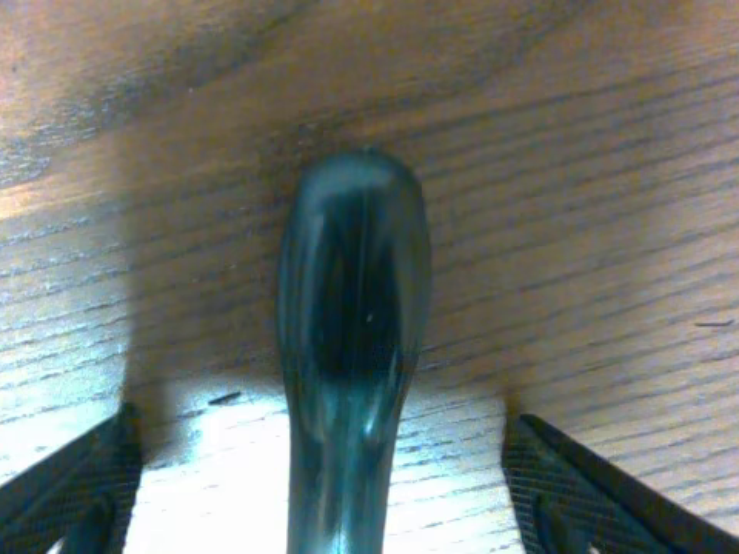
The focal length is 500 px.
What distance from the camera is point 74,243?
0.083 m

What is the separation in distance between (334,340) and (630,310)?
0.182ft

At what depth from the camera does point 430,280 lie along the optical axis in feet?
0.276

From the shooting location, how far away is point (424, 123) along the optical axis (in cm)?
8.3

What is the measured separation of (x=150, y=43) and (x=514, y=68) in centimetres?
5.9

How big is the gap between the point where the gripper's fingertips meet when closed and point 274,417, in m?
0.011

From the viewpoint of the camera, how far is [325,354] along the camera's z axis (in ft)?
0.248

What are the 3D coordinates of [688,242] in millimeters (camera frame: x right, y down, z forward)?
(55, -6, 92)

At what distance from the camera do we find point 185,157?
0.266 feet

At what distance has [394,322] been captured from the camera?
76 millimetres

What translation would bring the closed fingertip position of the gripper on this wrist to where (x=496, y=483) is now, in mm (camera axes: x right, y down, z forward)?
(35, 7, 8)

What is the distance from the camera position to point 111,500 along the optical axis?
8.1 cm

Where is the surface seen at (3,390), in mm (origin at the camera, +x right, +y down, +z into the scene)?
(-70, 22, 89)

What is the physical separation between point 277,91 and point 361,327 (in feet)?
0.132

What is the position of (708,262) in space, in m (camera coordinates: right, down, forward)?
(0.059, -0.003, 0.093)

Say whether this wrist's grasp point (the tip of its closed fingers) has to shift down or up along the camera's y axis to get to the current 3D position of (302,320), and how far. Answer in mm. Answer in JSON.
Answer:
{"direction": "up", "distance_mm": 28}

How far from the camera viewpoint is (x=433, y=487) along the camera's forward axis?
0.101 meters

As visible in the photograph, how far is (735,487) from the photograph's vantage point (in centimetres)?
10.6

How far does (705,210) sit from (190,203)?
0.088 meters

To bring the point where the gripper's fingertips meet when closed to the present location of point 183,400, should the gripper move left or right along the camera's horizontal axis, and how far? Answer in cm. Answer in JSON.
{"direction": "left", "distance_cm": 2.5}

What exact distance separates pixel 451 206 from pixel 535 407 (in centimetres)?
4.2

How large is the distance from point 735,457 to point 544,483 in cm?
4.9
